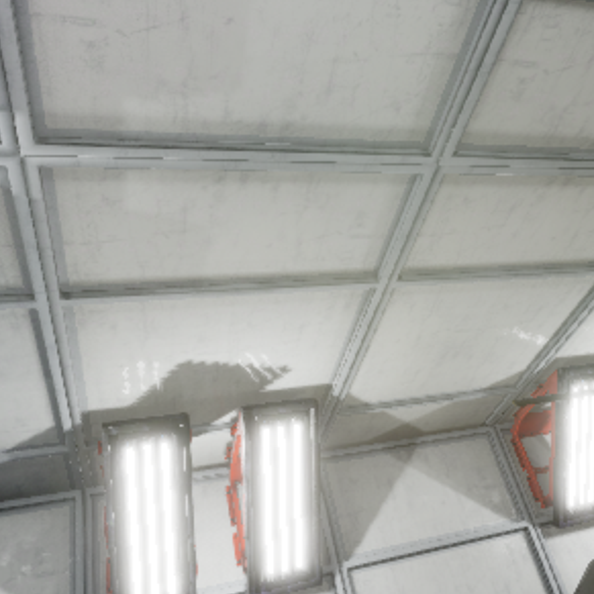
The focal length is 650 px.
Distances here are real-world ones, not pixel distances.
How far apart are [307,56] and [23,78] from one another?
113cm

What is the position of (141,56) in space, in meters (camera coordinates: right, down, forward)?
(-0.61, -0.98, 2.77)

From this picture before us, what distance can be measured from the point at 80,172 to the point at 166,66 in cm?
70

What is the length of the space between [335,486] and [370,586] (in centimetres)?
94

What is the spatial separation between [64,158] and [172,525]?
3.21 meters

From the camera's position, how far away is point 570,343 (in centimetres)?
576

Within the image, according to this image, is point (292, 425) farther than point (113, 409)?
Yes

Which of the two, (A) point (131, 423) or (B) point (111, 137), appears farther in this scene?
(A) point (131, 423)

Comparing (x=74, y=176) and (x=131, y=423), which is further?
(x=131, y=423)

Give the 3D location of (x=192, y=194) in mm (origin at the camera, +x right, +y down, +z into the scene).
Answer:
(-502, -523, 3440)

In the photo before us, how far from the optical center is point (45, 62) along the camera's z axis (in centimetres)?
274

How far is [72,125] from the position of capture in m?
2.99

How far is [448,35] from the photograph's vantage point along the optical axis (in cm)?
290

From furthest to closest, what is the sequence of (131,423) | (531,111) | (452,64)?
(131,423)
(531,111)
(452,64)

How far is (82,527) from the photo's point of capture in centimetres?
568

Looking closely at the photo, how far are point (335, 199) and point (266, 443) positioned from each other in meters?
2.40

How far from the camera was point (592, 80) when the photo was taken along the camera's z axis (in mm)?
3252

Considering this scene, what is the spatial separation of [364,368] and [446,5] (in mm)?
3143

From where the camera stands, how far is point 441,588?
5.77 metres

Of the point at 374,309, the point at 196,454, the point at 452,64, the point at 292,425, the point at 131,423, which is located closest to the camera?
the point at 452,64

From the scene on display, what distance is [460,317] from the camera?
4.96 metres

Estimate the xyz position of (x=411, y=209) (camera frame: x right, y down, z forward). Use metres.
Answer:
(0.68, -0.51, 3.74)

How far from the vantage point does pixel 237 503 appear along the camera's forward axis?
595 centimetres
